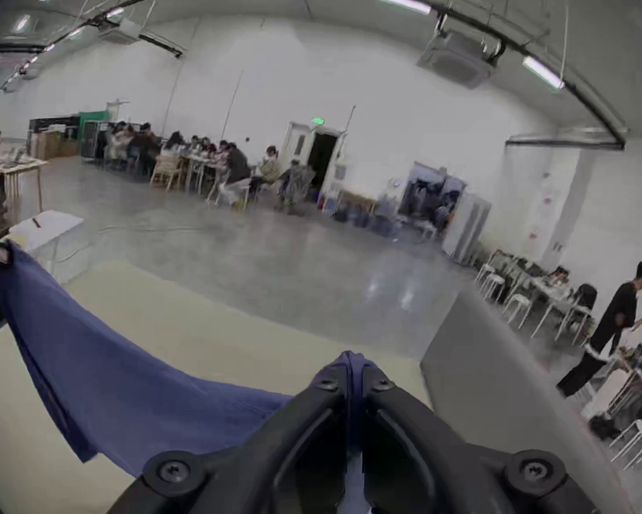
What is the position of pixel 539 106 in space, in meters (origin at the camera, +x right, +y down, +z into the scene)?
(6.076, -4.453, 4.410)

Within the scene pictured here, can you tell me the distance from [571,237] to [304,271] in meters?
7.155

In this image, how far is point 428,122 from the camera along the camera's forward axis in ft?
18.469

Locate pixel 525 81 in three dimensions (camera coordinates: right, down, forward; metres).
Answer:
(4.989, -4.583, 3.846)

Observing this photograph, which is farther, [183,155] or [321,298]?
[183,155]

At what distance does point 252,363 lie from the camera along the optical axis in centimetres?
96.8

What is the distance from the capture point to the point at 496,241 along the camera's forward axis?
6302mm

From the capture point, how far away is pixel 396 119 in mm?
5735

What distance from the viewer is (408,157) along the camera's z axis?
602.5cm

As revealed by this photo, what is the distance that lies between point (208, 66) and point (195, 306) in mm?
8026

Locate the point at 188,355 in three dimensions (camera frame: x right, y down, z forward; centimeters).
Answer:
(-54.8, 39.1, 89.3)

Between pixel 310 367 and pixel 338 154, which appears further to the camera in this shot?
pixel 338 154

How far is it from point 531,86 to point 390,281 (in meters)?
6.431

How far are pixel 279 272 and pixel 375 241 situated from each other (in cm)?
311.9

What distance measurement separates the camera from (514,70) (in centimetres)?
374.3

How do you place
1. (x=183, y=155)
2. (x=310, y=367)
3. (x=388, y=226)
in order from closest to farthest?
(x=310, y=367) → (x=183, y=155) → (x=388, y=226)

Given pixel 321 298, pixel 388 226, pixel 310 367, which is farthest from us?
pixel 388 226

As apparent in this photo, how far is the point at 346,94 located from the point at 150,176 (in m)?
5.208

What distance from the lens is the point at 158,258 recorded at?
2.346 m

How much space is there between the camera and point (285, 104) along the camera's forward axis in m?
5.979

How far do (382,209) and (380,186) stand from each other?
2.288 feet

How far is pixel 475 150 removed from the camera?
221.57 inches
